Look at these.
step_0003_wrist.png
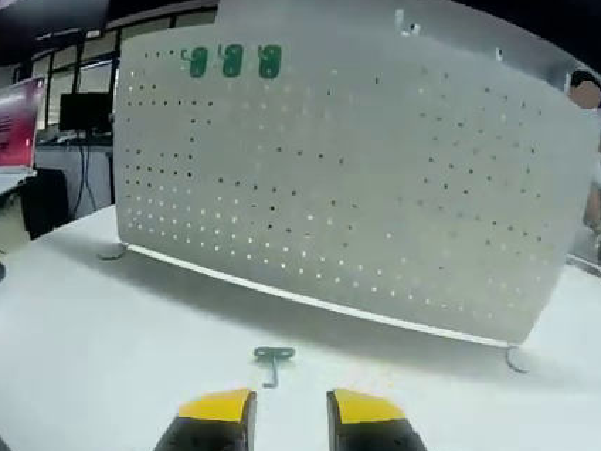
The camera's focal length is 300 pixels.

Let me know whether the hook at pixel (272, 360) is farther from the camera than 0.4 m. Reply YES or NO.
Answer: NO
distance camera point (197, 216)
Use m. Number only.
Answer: 0.421
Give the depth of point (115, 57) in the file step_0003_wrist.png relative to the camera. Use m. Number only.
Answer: 3.384
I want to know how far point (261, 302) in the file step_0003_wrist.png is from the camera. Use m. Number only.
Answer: 0.404
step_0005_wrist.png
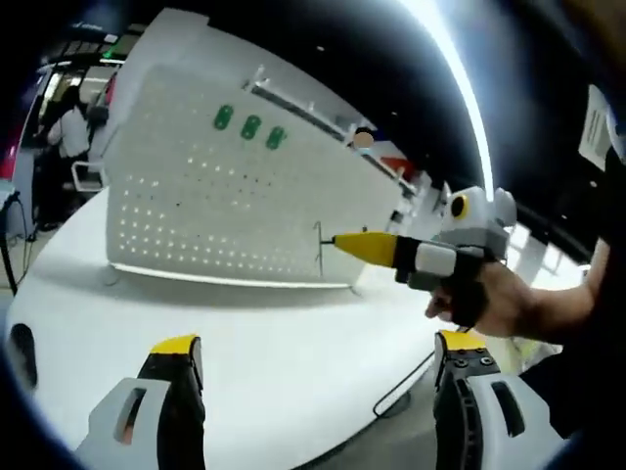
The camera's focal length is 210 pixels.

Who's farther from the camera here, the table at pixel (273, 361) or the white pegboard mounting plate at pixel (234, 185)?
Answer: white pegboard mounting plate
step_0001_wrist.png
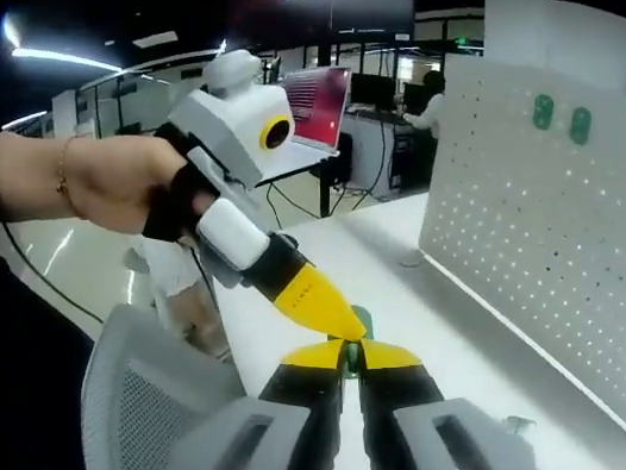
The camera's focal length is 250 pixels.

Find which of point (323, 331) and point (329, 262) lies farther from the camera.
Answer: point (329, 262)
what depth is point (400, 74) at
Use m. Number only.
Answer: 3.570
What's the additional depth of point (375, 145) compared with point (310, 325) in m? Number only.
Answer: 2.105
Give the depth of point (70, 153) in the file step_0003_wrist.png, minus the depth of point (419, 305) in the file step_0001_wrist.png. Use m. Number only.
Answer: 1.508
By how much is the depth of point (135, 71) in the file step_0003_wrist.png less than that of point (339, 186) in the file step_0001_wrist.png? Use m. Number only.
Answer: 2.229
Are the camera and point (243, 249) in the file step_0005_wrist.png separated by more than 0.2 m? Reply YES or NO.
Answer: YES
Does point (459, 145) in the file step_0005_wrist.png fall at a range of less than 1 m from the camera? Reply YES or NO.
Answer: NO
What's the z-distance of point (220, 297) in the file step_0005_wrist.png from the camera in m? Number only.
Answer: 0.371
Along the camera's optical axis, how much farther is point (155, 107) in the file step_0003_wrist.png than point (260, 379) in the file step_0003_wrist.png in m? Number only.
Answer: 0.107
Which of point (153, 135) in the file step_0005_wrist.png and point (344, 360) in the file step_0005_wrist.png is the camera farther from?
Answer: point (344, 360) in the file step_0005_wrist.png
